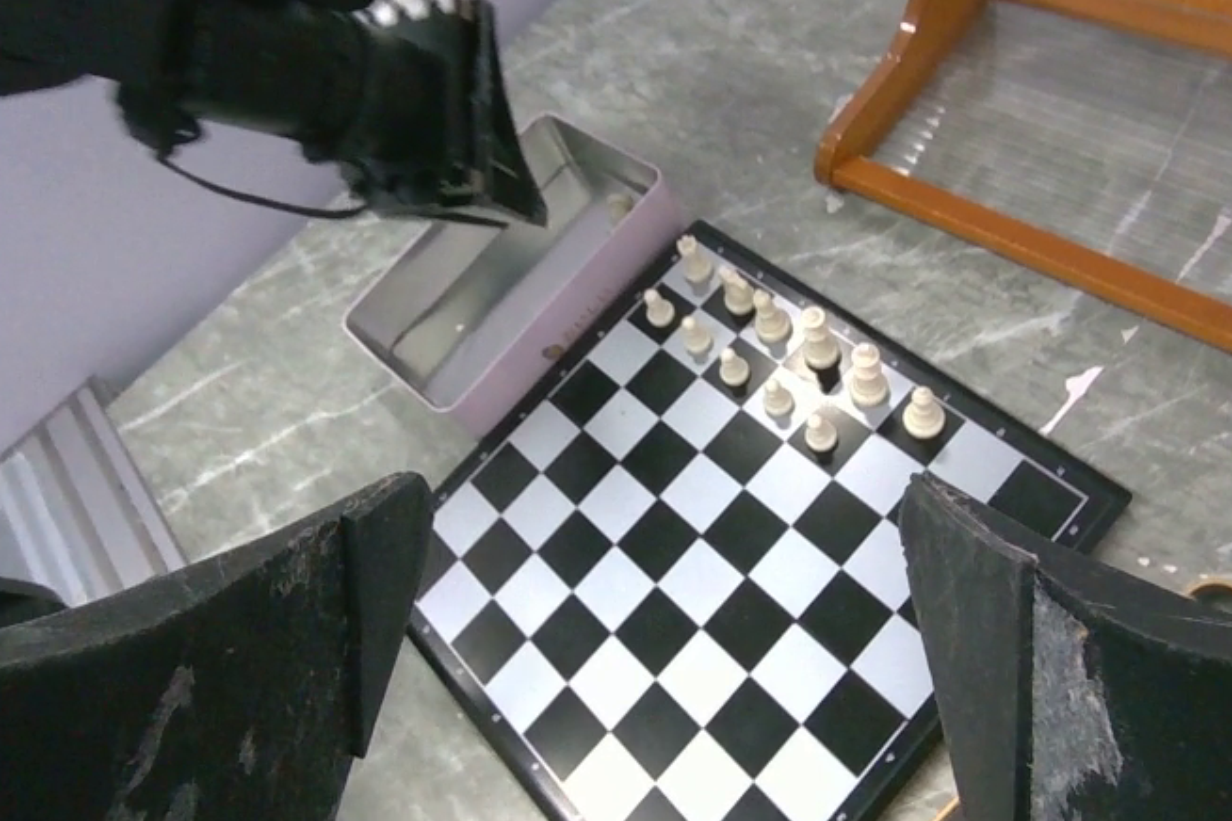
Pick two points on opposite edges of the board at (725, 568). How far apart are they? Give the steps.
True size ≈ 28.1 cm
Edges: (537, 803), (901, 349)
Size in pixels = sqrt((901 - 537)^2 + (803 - 349)^2) = 582 px
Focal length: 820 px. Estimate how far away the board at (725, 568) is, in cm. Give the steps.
Distance = focal length * true size / size in pixels = 820 * 28.1 / 582 = 39.6 cm
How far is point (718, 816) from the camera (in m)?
0.350
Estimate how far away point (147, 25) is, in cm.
25.6
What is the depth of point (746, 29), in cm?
58.3
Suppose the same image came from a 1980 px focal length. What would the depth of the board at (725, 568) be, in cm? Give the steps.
Distance = focal length * true size / size in pixels = 1980 * 28.1 / 582 = 95.6 cm
